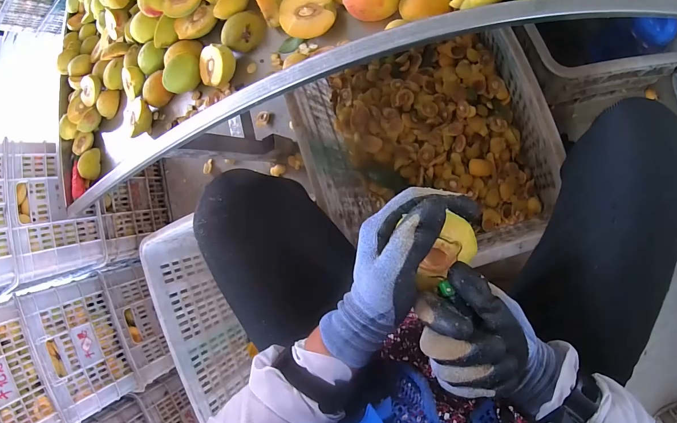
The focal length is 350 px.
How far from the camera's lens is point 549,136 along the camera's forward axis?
15.80 inches

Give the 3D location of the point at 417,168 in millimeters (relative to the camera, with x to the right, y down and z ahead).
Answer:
(153, -86, 675)

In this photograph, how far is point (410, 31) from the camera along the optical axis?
0.978 feet

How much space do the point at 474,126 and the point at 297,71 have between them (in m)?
0.38

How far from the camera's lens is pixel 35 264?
1.870 ft

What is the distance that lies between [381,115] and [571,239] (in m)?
0.45

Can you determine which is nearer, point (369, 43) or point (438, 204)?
point (438, 204)

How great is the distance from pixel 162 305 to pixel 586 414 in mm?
791

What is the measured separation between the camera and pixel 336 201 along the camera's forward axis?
559mm

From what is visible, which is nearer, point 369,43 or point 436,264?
point 436,264

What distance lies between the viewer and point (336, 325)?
0.28 meters

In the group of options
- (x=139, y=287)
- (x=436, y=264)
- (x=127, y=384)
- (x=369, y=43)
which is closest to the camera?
(x=436, y=264)

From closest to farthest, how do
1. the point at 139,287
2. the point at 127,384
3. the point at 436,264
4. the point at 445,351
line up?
the point at 445,351 → the point at 436,264 → the point at 127,384 → the point at 139,287

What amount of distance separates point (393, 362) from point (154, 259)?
62.7cm

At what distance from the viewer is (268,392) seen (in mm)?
262

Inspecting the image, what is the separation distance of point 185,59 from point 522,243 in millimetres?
511

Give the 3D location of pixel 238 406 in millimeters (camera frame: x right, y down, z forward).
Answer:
(-90, 167, 263)

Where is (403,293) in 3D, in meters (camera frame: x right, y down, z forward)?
(0.047, 0.059, 0.246)

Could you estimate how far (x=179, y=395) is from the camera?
0.90m

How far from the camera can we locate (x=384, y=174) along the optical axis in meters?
0.68

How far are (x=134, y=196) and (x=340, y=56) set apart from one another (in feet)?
2.74

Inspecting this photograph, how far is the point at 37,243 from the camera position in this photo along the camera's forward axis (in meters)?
0.59
